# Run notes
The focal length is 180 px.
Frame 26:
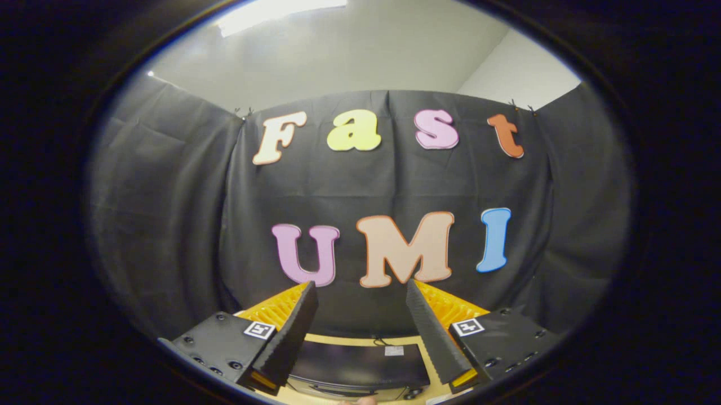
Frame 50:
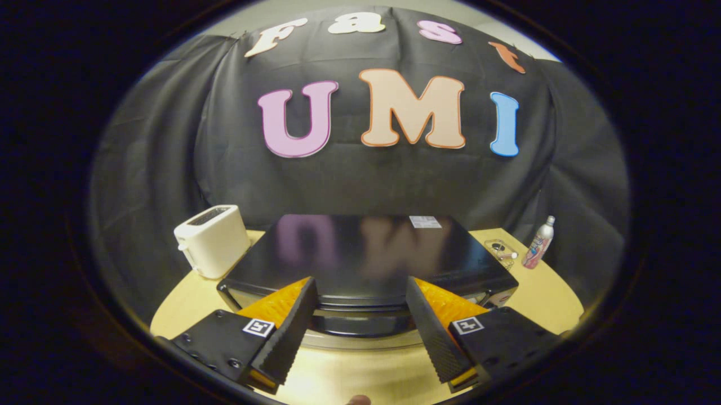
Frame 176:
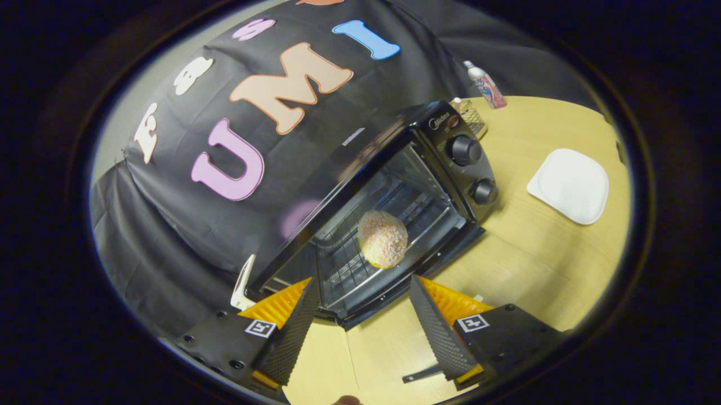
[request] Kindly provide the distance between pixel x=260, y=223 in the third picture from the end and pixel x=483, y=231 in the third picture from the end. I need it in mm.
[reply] Straight-line distance, pixel x=260, y=223 in the third picture from the end to pixel x=483, y=231 in the third picture from the end: 923 mm.
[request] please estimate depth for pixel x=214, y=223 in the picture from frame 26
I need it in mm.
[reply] Relative to the camera, pixel x=214, y=223 in the picture from frame 26 sits at a depth of 677 mm.
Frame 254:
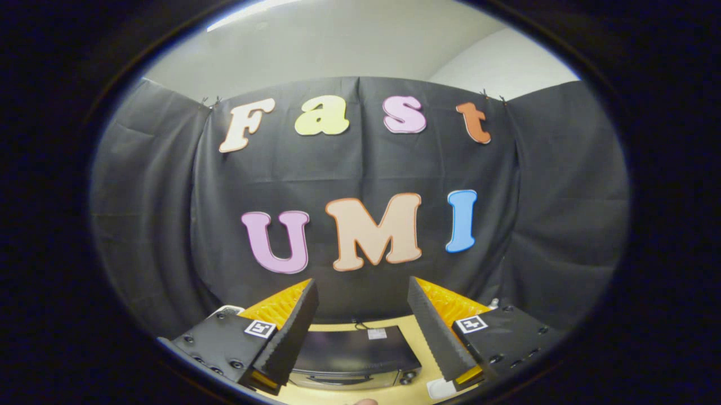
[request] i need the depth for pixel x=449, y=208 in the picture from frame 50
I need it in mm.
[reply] The range from the camera to pixel x=449, y=208 in the picture from frame 50 is 643 mm.
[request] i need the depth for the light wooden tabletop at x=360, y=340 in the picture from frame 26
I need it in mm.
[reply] From the lens, the light wooden tabletop at x=360, y=340 in the picture from frame 26 is about 620 mm away.
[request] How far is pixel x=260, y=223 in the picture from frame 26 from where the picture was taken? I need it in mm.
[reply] The estimated depth of pixel x=260, y=223 in the picture from frame 26 from the camera is 706 mm.
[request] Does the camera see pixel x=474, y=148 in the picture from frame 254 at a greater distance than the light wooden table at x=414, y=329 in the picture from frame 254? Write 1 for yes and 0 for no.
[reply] 1
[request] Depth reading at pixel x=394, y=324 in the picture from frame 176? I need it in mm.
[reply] Pixel x=394, y=324 in the picture from frame 176 is at a depth of 232 mm.
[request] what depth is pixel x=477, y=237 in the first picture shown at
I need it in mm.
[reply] The estimated depth of pixel x=477, y=237 in the first picture shown from the camera is 619 mm.
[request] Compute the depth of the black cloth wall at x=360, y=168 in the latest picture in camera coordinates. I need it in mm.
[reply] The distance between the camera and the black cloth wall at x=360, y=168 in the latest picture comes out to 666 mm.
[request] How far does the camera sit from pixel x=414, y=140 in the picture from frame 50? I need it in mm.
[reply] Pixel x=414, y=140 in the picture from frame 50 appears at a camera distance of 534 mm.
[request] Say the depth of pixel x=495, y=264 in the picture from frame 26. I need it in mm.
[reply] The z-distance from the camera to pixel x=495, y=264 in the picture from frame 26 is 603 mm.
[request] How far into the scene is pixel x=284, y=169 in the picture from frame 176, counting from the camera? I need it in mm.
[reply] Relative to the camera, pixel x=284, y=169 in the picture from frame 176 sits at a depth of 598 mm.
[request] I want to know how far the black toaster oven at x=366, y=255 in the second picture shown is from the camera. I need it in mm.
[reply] The range from the camera to the black toaster oven at x=366, y=255 in the second picture shown is 224 mm.
